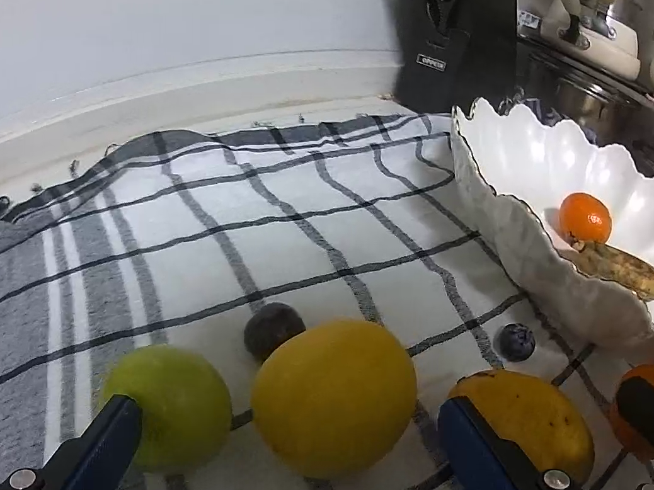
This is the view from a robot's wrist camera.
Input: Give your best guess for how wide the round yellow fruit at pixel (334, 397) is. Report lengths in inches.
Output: About 2.2 inches.
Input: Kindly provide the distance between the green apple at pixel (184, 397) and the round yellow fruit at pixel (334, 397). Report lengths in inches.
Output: About 1.9 inches.
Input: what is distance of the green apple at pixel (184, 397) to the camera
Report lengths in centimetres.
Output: About 11.7 centimetres.
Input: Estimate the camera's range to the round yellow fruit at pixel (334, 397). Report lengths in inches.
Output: About 4.5 inches.
